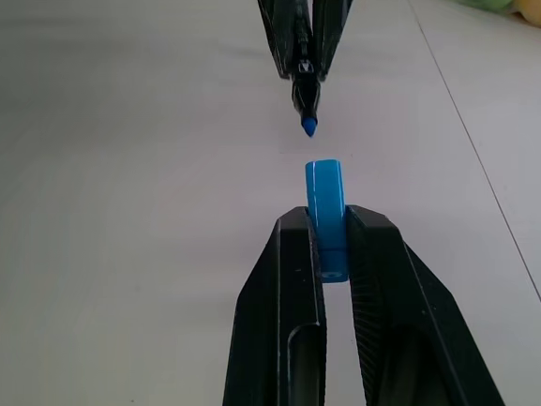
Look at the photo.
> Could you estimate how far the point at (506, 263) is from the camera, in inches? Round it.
Maybe 11 in.
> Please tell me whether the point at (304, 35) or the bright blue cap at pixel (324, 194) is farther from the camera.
The point at (304, 35) is more distant.
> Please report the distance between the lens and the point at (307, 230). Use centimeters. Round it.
8 cm from the camera.
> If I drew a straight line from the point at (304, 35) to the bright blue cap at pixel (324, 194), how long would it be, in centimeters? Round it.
I'd say 8 cm.
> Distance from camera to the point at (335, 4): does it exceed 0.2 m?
No
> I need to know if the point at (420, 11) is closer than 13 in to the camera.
No
